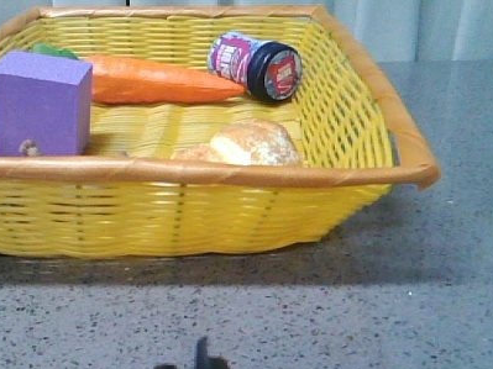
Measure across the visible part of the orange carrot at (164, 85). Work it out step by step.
True size ≈ 3.3 cm
Opposite edges: (164, 63), (164, 103)
Size in the image = 103 - 63 = 40 px
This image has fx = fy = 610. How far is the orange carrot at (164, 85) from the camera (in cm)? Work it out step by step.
Depth = focal length * true size / size in the image = 610 * 3.3 / 40 = 50.3 cm
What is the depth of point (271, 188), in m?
0.260
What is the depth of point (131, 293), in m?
0.289
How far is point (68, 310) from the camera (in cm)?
27.7
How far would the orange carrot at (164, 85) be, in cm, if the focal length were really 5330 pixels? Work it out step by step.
Depth = focal length * true size / size in the image = 5330 * 3.3 / 40 = 439.7 cm
